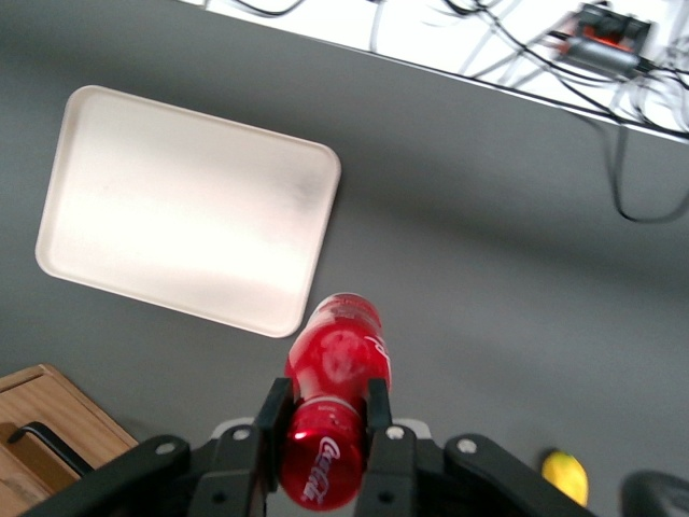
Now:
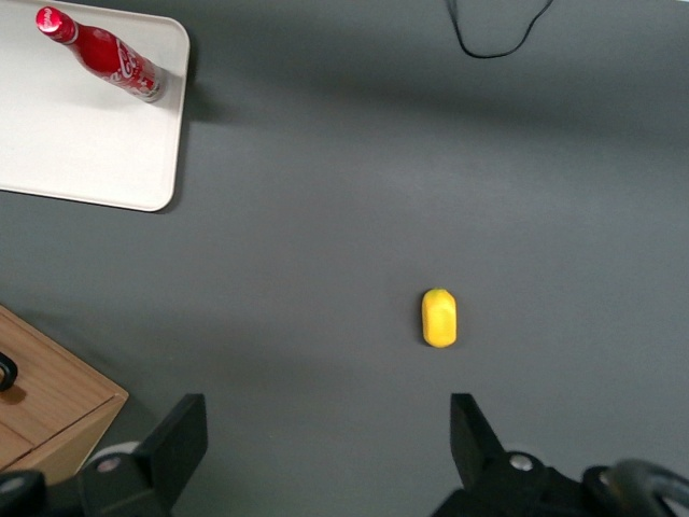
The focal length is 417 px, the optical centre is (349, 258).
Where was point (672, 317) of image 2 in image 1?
out of view
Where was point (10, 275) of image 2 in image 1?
[117, 380]
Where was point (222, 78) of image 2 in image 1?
[366, 209]
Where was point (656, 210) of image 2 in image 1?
out of view
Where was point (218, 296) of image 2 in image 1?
hidden
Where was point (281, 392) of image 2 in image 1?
out of view
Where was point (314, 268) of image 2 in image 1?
[436, 414]
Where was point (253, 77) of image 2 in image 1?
[399, 212]
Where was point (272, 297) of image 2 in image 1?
hidden
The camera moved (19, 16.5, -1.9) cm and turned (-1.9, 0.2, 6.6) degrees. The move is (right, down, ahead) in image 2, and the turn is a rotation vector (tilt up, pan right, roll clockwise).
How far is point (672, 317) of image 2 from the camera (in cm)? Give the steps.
In image 1: out of view, so can't triangulate
Depth by eye ≈ 59.0 cm
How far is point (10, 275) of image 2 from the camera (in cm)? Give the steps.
In image 1: (117, 380)
Lens distortion: small
Corrected for the turn = (117, 380) rotated by (1.9, -0.2, -6.6) degrees = (132, 391)
Parallax in x = 132 - 10 = 122 px
Pixels from centre = 132 - 349 = -217 px
Depth = (focal length * move right - pixels from centre * move ahead) / parallax = (417 * 19 - (-217) * (-1.9)) / 122 = (7923 - 412.3) / 122 = 7510.7 / 122 = 61.6 cm
